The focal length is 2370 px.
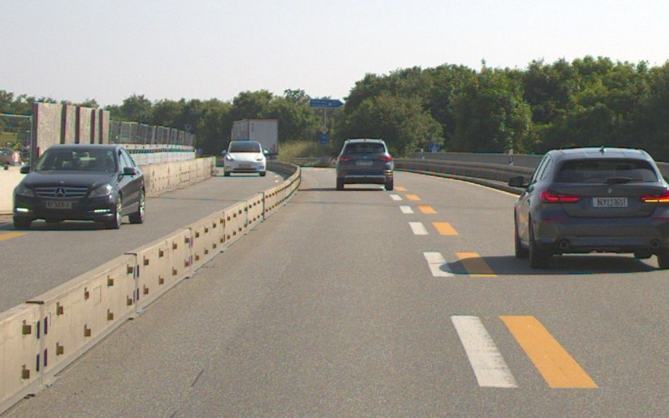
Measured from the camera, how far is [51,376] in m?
13.6

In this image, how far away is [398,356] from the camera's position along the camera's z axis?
17.1 metres

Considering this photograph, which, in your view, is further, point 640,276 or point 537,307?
point 640,276

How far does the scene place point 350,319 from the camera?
66.8 feet

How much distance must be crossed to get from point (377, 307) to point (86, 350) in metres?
6.85

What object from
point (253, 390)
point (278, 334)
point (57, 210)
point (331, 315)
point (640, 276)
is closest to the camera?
point (253, 390)

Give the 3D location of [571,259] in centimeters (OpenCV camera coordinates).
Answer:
(274, 57, 2738)

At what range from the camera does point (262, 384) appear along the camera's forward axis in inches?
596

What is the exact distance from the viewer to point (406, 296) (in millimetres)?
23293

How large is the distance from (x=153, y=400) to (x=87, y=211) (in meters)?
26.4

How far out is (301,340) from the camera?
1825cm

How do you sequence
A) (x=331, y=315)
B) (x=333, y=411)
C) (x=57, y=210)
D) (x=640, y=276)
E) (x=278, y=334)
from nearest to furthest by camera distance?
1. (x=333, y=411)
2. (x=278, y=334)
3. (x=331, y=315)
4. (x=640, y=276)
5. (x=57, y=210)

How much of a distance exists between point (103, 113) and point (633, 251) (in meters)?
31.2

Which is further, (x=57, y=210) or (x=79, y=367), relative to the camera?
(x=57, y=210)

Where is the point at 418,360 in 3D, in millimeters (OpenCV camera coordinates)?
(597, 1060, 16706)

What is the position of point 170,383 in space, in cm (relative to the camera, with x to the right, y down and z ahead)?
(-104, 110, 1512)

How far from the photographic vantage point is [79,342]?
15.5 meters

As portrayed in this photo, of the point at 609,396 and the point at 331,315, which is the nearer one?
the point at 609,396

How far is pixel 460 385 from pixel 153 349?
10.6ft

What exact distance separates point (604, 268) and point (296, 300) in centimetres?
691

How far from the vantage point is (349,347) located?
1764 centimetres

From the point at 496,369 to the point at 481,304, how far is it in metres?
6.13

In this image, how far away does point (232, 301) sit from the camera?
22.5 metres
